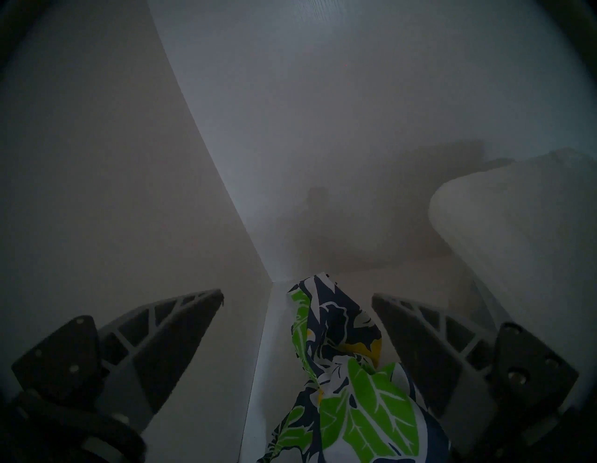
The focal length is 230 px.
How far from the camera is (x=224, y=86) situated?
1.094 feet

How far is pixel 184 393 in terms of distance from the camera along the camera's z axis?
0.237 m

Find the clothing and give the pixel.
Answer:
(339, 356)

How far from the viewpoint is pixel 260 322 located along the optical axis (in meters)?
0.481

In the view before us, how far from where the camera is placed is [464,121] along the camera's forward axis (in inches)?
13.28

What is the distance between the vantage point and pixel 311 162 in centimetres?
40.0

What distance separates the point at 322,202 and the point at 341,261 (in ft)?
0.551

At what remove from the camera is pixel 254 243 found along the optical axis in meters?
0.520

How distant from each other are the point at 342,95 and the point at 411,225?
0.957ft

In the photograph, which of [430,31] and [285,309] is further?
[285,309]

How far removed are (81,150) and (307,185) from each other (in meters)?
0.337

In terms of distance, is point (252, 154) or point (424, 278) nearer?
point (252, 154)

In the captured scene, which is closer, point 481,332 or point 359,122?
point 481,332

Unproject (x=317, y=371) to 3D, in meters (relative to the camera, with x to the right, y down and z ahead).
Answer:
(0.021, 0.143, 0.219)

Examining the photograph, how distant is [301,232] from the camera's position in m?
0.494

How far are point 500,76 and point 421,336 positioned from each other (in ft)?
1.513

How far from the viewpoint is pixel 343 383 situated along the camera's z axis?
0.636 ft

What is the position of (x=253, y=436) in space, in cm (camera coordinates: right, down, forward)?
(-7.1, 33.4, 31.7)
